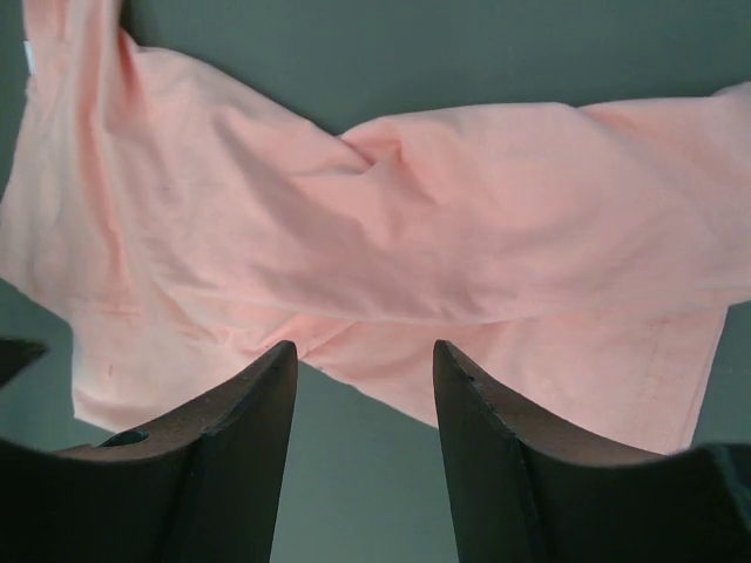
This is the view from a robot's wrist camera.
Prompt: Is the small white label at (27, 43) inside a full-height crop that spans from the image's right edge to the gripper?
Response: No

Prompt: If the gripper is at the image centre, which way, left or right, must it move in the image to get away from the small white label at (27, 43)?
Response: Right

Prompt: Relative to the cloth at (183, 217), is the camera's pointing error a leftward one?
Response: No

